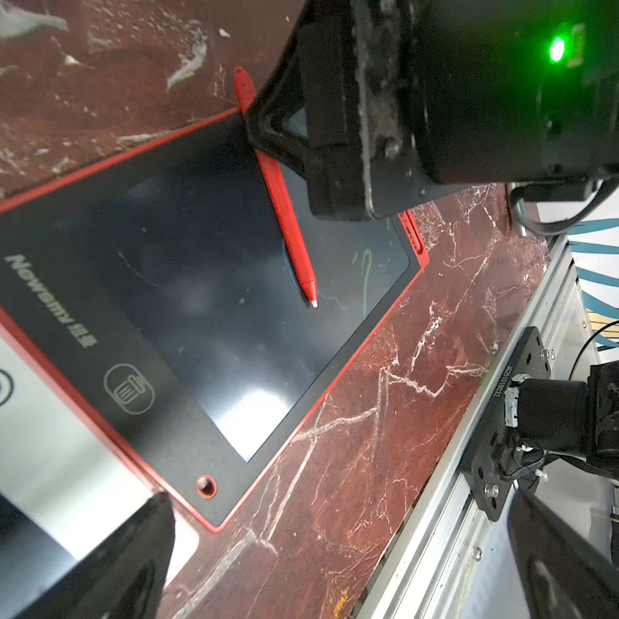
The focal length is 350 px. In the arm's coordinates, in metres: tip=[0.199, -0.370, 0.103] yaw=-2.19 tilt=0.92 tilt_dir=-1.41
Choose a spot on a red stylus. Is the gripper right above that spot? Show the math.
Red stylus: at (281, 203)
Going straight down, the gripper lands at: (214, 447)
Error right in the image ≈ 0.031 m
Error up in the image ≈ 0.114 m
Image right, in the arm's axes = (cos(yaw), sin(yaw)) = (cos(-2.19), sin(-2.19)) = (-0.580, -0.814)
Image up, in the arm's axes = (-sin(yaw), cos(yaw)) = (0.814, -0.580)
Move = error right × image right + error up × image up = 0.031 × (-0.580, -0.814) + 0.114 × (0.814, -0.580) = (0.075, -0.091) m
Goal = tip + move = (0.199, -0.370) + (0.075, -0.091) = (0.274, -0.461) m
Distance to move = √(0.075² + (-0.091)²) = 0.118 m
Lined up (within 0.02 m)? 0.118 ≥ 0.02, so no
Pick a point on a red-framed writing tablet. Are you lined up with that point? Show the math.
Red-framed writing tablet: at (87, 322)
Going straight down, the gripper lands at: (214, 447)
Error right in the image ≈ -0.050 m
Error up in the image ≈ 0.049 m
Image right, in the arm's axes = (cos(yaw), sin(yaw)) = (cos(-2.19), sin(-2.19)) = (-0.580, -0.814)
Image up, in the arm's axes = (-sin(yaw), cos(yaw)) = (0.814, -0.580)
Move = error right × image right + error up × image up = -0.050 × (-0.580, -0.814) + 0.049 × (0.814, -0.580) = (0.069, 0.012) m
Goal = tip + move = (0.199, -0.370) + (0.069, 0.012) = (0.268, -0.358) m
Distance to move = √(0.069² + 0.012²) = 0.070 m
Lined up (within 0.02 m)? 0.070 ≥ 0.02, so no
